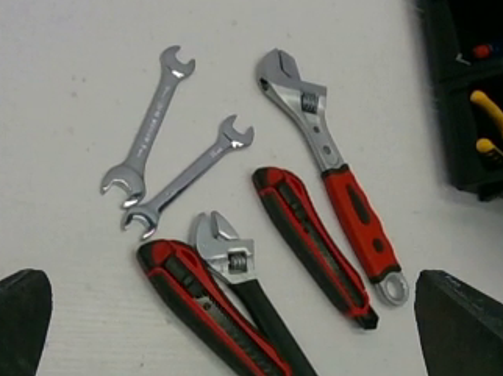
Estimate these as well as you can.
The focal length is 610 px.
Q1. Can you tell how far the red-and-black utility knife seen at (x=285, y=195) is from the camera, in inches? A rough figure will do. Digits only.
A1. 19

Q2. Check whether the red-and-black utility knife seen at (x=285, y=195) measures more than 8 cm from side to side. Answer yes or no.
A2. No.

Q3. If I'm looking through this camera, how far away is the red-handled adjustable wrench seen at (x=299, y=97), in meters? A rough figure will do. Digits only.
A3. 0.55

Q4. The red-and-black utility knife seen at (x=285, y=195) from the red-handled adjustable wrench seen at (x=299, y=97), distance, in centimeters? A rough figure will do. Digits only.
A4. 11

